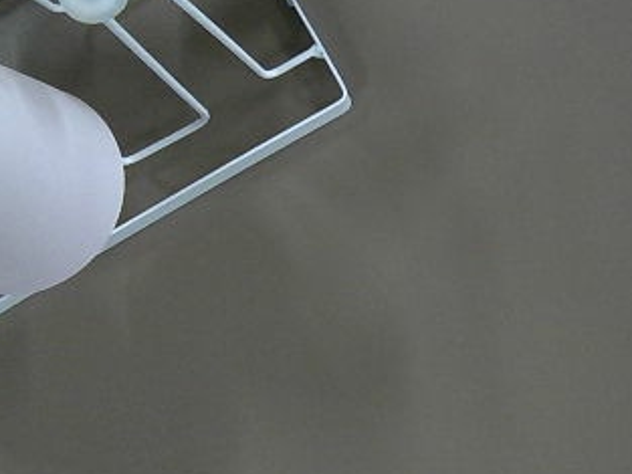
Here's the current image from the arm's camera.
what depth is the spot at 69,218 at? 30.9 centimeters
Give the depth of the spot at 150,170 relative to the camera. 42.1 centimeters
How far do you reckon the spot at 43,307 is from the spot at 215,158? 9.7 centimeters
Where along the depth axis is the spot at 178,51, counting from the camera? 42.7 centimeters
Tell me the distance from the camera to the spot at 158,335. 41.1 centimeters
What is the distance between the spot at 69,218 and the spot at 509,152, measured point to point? 18.6 centimeters
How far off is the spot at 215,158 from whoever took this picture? 41.8 centimeters
